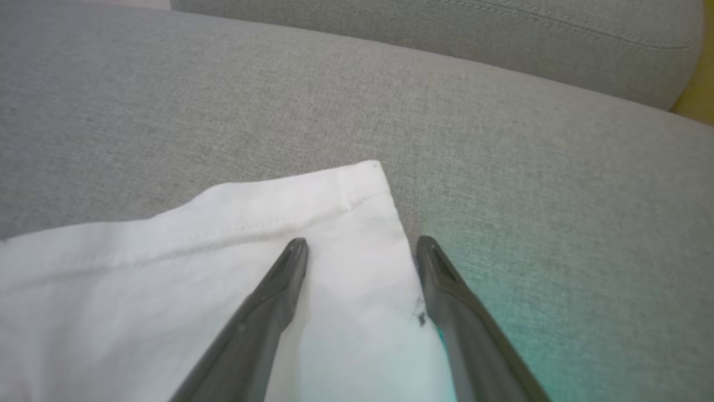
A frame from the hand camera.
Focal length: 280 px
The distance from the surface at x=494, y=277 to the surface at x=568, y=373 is 4 centimetres.
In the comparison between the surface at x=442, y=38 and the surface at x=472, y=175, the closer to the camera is the surface at x=472, y=175.
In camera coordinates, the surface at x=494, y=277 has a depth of 10 centimetres.
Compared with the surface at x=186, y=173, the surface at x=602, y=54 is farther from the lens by 12 centimetres.
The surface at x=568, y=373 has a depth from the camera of 9 centimetres.
